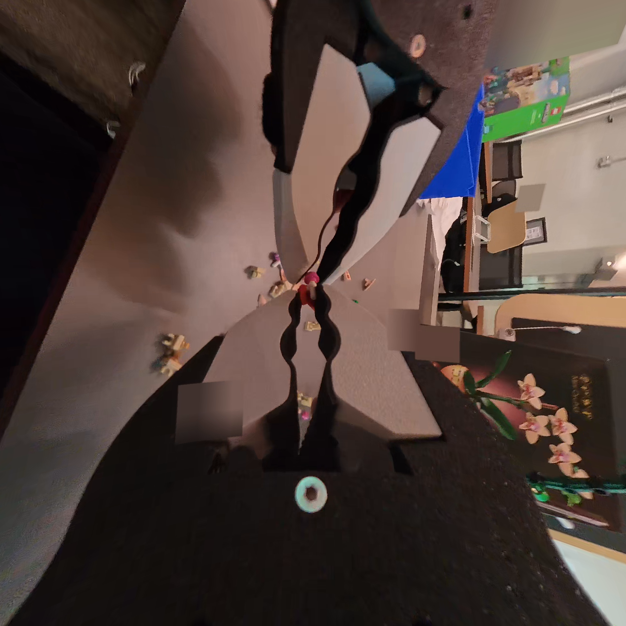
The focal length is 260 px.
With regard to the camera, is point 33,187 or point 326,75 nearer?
point 326,75

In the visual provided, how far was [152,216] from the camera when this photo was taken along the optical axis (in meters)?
0.137

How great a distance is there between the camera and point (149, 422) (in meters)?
0.066

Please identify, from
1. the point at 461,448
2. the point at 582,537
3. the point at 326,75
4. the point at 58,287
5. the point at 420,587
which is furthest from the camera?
the point at 582,537

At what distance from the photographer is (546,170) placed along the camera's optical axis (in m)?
4.378

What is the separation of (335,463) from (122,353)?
0.678ft

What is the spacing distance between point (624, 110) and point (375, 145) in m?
6.854

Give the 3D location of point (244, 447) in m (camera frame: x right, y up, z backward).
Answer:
(-0.016, -0.031, -0.060)

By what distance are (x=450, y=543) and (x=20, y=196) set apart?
28.8cm

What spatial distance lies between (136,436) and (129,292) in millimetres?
91

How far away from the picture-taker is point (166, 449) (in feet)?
0.197

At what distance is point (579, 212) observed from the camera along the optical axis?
400.0cm

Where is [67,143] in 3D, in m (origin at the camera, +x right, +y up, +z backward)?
(-0.195, 0.135, -0.208)

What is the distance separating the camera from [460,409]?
70 mm

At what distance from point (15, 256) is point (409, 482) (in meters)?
0.263

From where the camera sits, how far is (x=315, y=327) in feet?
0.833

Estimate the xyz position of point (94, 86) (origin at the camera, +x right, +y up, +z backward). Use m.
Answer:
(-0.559, 0.581, -0.673)

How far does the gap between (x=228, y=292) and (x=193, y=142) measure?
90 millimetres

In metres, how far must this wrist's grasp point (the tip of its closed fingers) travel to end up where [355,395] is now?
0.079

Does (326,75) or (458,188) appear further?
(458,188)

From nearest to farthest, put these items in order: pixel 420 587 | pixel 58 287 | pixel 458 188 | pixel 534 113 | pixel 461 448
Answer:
1. pixel 420 587
2. pixel 461 448
3. pixel 58 287
4. pixel 458 188
5. pixel 534 113

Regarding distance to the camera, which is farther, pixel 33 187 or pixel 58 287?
pixel 33 187

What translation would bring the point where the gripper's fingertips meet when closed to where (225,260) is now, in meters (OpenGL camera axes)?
(-0.057, 0.024, -0.031)

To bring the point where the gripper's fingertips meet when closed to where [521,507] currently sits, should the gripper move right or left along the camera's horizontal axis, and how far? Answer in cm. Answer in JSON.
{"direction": "right", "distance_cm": 4.2}

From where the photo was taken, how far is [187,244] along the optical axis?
6.01 inches

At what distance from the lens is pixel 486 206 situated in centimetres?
258.7

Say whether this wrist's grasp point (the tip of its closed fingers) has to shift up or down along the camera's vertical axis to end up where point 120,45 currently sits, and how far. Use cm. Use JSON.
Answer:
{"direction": "up", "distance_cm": 72.2}
